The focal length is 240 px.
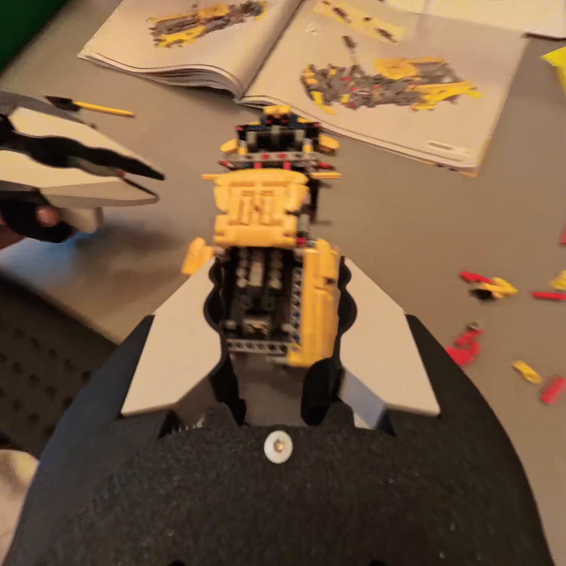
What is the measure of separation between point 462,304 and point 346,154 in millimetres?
183

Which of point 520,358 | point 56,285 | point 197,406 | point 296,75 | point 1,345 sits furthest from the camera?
point 296,75

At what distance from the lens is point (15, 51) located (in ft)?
1.13

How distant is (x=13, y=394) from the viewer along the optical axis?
0.20m

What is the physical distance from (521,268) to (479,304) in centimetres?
5.0

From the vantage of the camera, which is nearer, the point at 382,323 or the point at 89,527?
the point at 89,527

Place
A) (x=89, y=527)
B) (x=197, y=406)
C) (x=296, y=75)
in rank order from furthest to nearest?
(x=296, y=75)
(x=197, y=406)
(x=89, y=527)

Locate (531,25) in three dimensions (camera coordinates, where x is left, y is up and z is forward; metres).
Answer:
(-0.273, 0.283, 0.262)

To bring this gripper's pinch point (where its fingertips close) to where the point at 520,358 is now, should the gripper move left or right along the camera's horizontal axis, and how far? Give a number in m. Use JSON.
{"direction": "right", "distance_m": 0.189}

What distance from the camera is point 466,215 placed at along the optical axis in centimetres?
22.1

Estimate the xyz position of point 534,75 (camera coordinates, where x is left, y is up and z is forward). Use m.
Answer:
(-0.263, 0.218, 0.249)

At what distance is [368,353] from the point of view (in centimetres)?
7.5

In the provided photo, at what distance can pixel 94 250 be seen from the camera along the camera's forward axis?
252 millimetres

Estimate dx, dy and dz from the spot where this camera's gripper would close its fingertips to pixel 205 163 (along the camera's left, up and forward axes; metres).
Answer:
(0.086, 0.119, 0.114)

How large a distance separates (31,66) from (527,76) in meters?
0.63

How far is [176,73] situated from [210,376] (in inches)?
14.41

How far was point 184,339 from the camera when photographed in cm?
7.9

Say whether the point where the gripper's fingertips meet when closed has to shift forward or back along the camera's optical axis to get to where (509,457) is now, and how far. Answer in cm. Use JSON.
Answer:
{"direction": "back", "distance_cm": 10.1}

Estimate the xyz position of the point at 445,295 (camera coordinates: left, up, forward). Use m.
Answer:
(-0.141, -0.011, 0.206)

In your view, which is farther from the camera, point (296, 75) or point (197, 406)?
point (296, 75)

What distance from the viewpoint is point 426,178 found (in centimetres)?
23.4

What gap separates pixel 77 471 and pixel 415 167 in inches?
11.83

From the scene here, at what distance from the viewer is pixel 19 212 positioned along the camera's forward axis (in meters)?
0.16

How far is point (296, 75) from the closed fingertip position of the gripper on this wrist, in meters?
0.24

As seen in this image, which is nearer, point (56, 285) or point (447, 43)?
point (56, 285)

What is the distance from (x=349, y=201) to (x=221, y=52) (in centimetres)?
22.5

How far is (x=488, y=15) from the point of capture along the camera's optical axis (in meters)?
0.27
